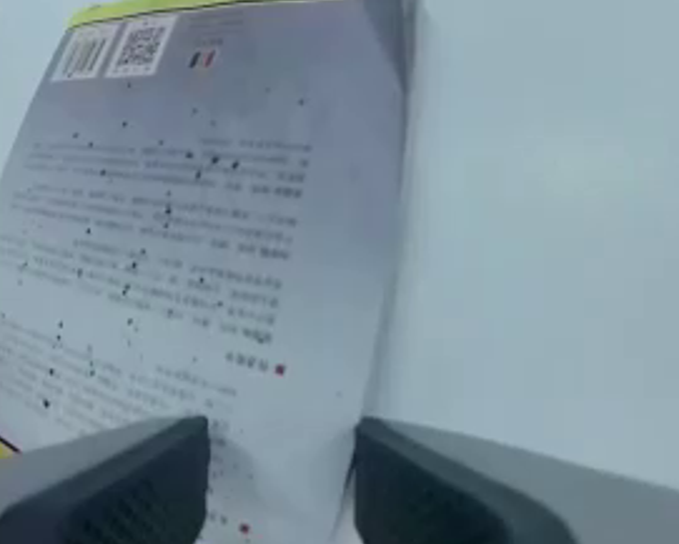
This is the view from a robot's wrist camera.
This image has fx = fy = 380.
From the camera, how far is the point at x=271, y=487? 114 millimeters
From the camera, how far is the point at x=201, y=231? 132 millimeters
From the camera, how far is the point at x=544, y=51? 129 millimeters
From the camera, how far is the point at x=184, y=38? 152 millimeters
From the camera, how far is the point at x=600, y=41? 128 millimeters
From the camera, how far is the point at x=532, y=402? 110 millimeters
